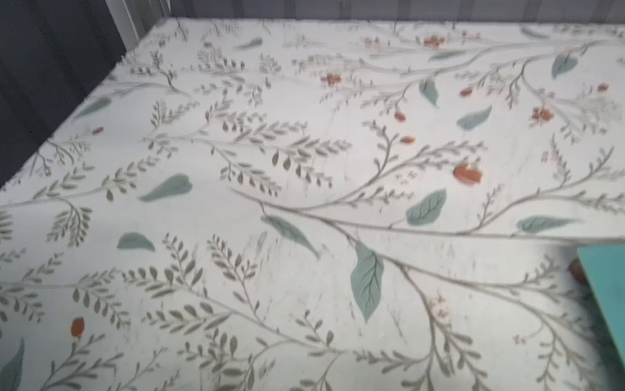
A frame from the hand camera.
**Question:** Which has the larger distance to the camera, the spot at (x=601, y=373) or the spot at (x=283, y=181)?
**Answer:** The spot at (x=283, y=181) is the farther one.

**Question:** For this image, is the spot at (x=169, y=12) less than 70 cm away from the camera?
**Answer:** yep

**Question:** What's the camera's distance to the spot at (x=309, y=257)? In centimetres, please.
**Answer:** 19 cm from the camera.

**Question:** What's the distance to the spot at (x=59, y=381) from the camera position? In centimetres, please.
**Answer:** 15 cm or so.

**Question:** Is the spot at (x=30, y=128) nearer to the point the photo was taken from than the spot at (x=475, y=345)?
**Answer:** nope

